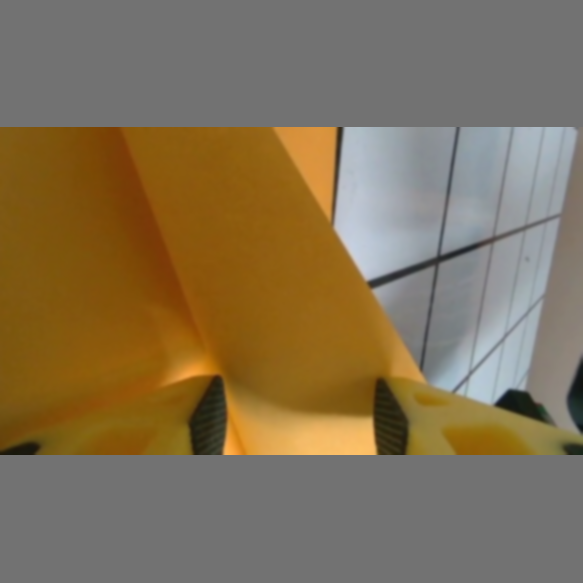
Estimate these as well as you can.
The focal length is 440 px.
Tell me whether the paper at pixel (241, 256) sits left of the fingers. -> yep
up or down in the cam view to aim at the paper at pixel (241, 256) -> up
